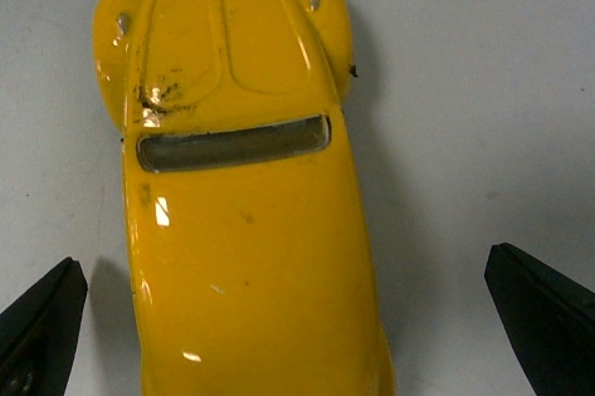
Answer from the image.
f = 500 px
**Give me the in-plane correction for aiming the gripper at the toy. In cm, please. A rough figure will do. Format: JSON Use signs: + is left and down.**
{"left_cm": 0, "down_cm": -2}

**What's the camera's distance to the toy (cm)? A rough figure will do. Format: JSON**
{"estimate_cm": 8}

